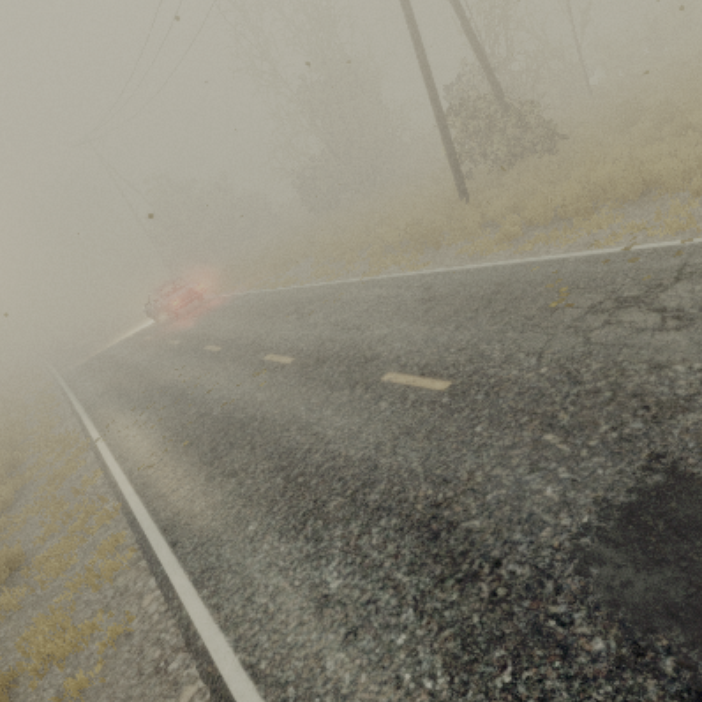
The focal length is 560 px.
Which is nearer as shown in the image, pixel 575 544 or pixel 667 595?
pixel 667 595

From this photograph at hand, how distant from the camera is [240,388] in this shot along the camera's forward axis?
11339 millimetres

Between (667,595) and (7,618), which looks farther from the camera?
(7,618)

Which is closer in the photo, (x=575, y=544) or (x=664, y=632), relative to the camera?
(x=664, y=632)

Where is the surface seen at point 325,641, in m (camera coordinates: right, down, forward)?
(-0.19, 2.26, 4.22)

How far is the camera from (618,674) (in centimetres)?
273

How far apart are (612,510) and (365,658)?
2.05 m

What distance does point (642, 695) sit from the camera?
257 centimetres

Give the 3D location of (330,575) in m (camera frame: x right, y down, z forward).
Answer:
(-0.17, 2.00, 4.86)

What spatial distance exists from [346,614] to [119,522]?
19.7ft

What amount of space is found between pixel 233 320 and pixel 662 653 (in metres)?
17.0

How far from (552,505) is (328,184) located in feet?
104

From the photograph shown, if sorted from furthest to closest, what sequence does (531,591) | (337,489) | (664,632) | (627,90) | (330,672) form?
(627,90) → (337,489) → (330,672) → (531,591) → (664,632)

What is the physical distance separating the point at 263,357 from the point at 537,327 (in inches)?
275

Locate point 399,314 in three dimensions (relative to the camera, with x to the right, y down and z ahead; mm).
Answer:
(932, -613, 10364)

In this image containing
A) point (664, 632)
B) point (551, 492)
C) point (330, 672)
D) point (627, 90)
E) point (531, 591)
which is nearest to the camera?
point (664, 632)

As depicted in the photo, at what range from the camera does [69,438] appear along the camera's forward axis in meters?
16.2

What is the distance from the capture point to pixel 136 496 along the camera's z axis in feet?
30.8

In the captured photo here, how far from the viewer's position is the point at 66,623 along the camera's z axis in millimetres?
7080

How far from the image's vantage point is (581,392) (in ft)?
16.9
